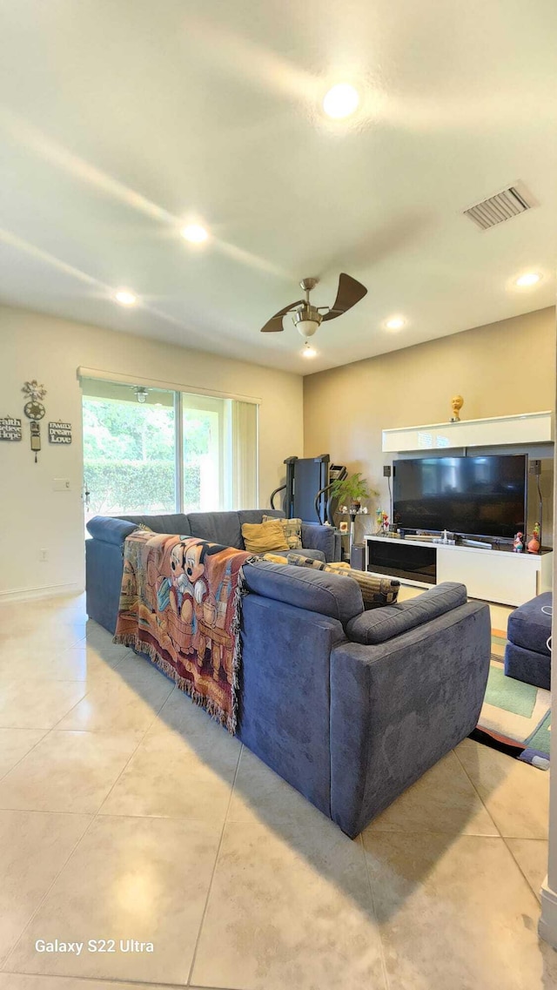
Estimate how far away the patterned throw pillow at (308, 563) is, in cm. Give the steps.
Edge pixels: (286, 558), (326, 565)
Physical span ≈ 18.7 cm
Span in the image = √((326 − 286)² + (565 − 558)²) = 41 px
Focal length ≈ 390 px
Depth = focal length × physical span / span in the image = 390 × 18.7 / 41 = 177.9 cm
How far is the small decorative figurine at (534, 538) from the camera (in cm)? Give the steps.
Edge pixels: (535, 523), (535, 554)
Physical span ≈ 26.7 cm
Span in the image = 554 − 523 = 31 px
Depth = focal length × physical span / span in the image = 390 × 26.7 / 31 = 335.9 cm
